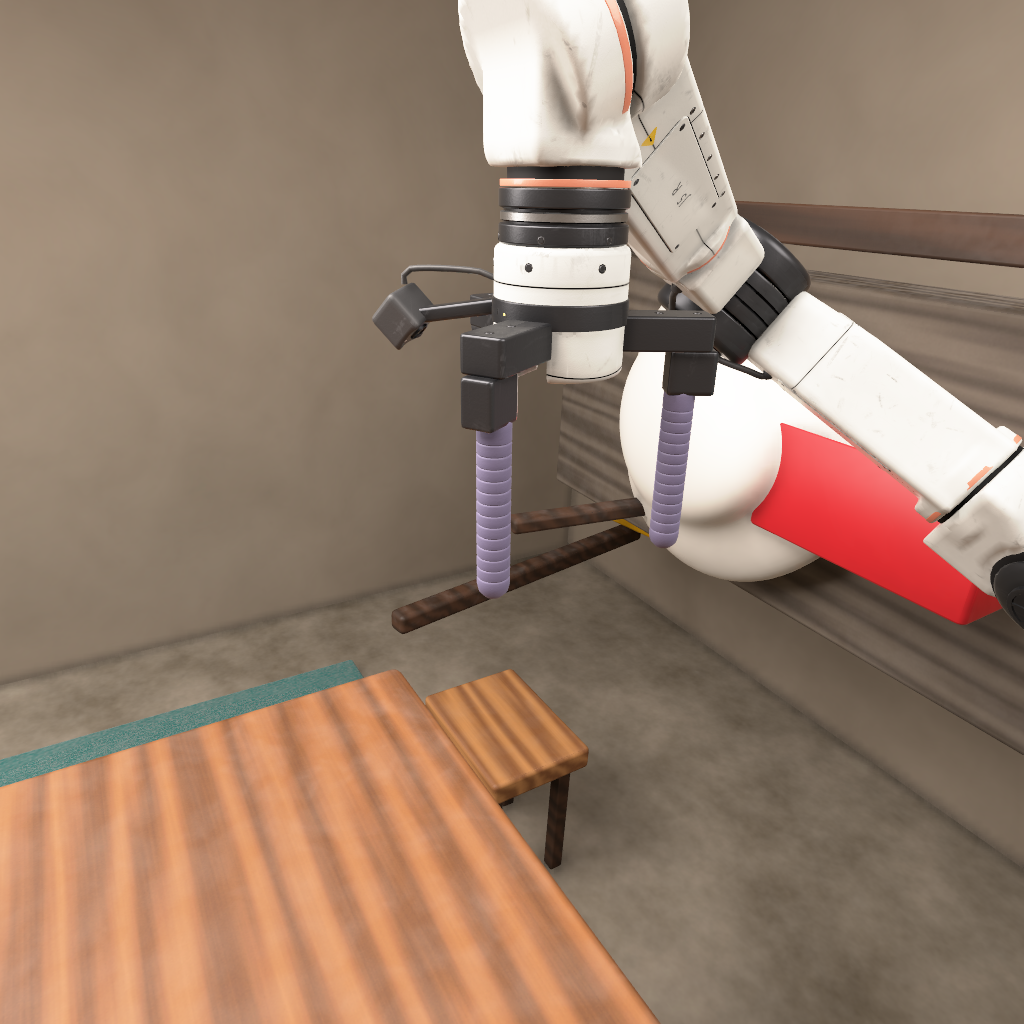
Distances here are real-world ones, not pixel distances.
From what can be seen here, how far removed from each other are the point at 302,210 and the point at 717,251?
1.74 metres

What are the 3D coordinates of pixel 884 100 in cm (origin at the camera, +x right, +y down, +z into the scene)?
(81.8, -90.3, 159.1)

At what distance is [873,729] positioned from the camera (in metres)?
1.90

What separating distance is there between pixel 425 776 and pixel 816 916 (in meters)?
1.19

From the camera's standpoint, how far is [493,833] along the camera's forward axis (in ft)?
2.18

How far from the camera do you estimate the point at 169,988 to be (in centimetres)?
52.5

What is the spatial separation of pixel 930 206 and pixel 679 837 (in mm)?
1494

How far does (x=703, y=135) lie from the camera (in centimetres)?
41.3

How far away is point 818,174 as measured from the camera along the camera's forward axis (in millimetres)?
1754

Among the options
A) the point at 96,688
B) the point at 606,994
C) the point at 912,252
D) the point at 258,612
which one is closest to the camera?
the point at 606,994

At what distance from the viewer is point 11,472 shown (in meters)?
1.86

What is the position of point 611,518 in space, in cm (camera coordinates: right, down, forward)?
(19.6, 1.3, 142.7)

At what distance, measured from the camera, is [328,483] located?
2.34 m

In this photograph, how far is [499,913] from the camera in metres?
0.59

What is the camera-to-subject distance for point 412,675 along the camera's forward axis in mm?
2169

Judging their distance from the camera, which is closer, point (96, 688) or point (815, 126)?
point (815, 126)

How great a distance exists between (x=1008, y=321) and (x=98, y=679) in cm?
229.2

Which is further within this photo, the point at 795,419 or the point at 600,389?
the point at 600,389

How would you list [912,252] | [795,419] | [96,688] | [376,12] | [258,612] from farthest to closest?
[258,612]
[96,688]
[376,12]
[795,419]
[912,252]

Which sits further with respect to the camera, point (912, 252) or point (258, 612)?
point (258, 612)

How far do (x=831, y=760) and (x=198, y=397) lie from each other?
1.99 metres

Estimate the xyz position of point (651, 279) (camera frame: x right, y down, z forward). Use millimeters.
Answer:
(302, -504, 1571)

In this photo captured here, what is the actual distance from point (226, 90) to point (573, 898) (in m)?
2.05
